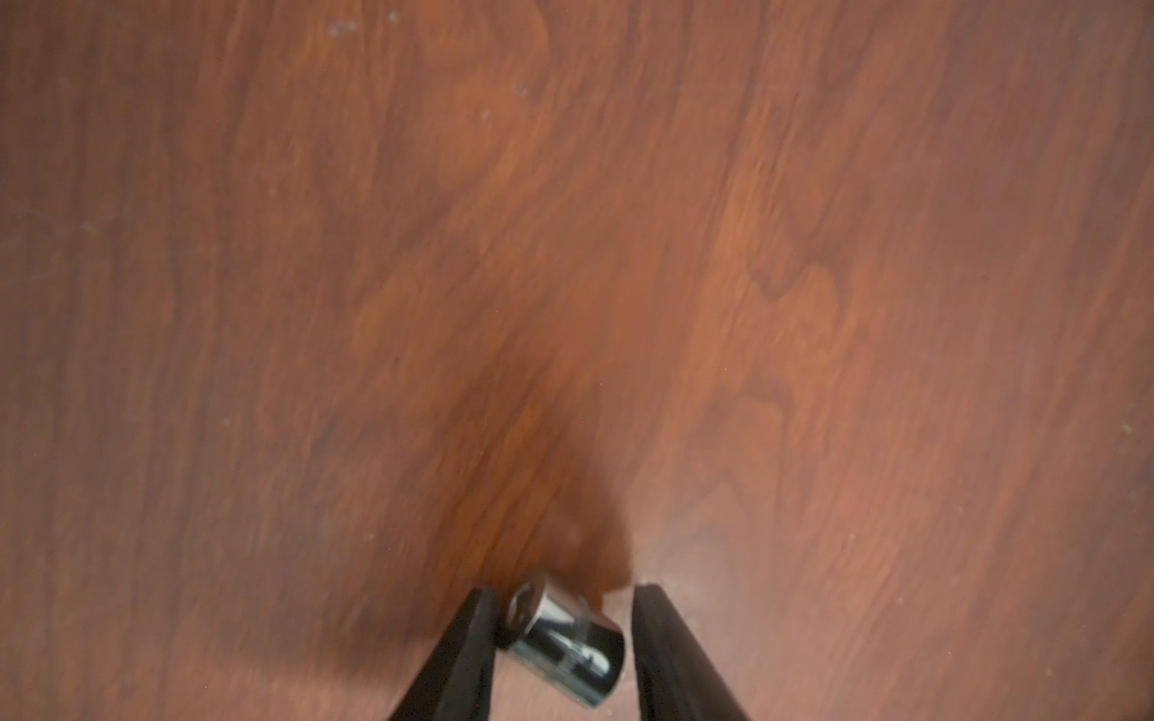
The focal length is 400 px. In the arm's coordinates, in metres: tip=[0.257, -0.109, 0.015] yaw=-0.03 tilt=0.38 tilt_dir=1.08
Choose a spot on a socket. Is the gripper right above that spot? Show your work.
Socket: at (565, 643)
Going straight down, the gripper lands at: (569, 597)
Gap right in the image ≈ -0.003 m
Gap up in the image ≈ -0.001 m
Image right, in the arm's axes = (cos(yaw), sin(yaw)) = (cos(-0.03), sin(-0.03)) = (1.000, -0.030)
Image up, in the arm's axes = (-sin(yaw), cos(yaw)) = (0.030, 1.000)
Move = gap right × image right + gap up × image up = -0.003 × (1.000, -0.030) + (-0.001) × (0.030, 1.000) = (-0.003, -0.001) m
Goal = tip + move = (0.257, -0.109) + (-0.003, -0.001) = (0.254, -0.110) m
Length of the move = √((-0.003)² + (-0.001)²) = 0.003 m
Lined up (within 0.02 m)? 0.003 < 0.02, so yes
